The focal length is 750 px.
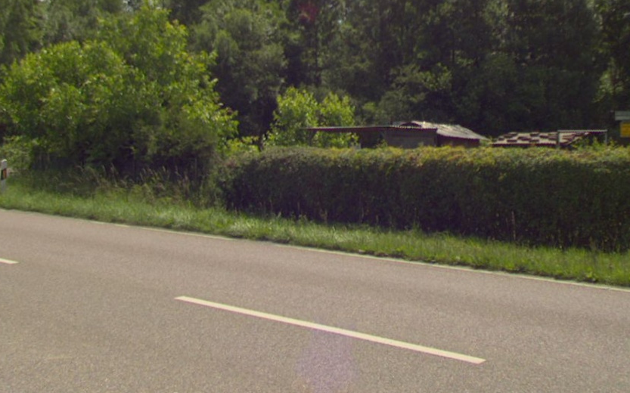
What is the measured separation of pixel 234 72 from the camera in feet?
180

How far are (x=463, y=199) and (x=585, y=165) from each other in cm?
212

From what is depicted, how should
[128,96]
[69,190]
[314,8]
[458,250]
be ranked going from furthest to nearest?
[314,8]
[128,96]
[69,190]
[458,250]

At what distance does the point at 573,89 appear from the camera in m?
49.3

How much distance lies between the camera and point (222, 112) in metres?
20.5

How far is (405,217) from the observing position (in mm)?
13940

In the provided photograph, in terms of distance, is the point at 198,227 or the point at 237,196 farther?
the point at 237,196

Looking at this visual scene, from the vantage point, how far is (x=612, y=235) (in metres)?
11.7

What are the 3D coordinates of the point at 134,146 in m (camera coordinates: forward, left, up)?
(18.74, 4.54, 1.23)

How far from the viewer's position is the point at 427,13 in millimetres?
52066

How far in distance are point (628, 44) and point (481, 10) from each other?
1011 cm

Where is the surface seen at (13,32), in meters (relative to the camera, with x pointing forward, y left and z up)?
(45.10, 18.67, 9.79)

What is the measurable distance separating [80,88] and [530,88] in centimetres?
3271

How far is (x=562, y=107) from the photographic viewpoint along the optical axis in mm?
49168

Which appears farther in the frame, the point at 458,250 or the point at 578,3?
the point at 578,3

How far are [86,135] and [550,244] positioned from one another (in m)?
12.8

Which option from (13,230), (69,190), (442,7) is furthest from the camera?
(442,7)

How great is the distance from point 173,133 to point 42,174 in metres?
6.17

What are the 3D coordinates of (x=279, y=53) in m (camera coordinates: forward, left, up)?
(54.73, 2.59, 10.24)

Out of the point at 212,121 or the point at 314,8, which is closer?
the point at 212,121

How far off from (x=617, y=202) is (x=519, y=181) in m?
1.52

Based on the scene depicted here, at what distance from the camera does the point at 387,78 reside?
58.2 m

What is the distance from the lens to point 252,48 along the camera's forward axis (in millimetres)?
53481
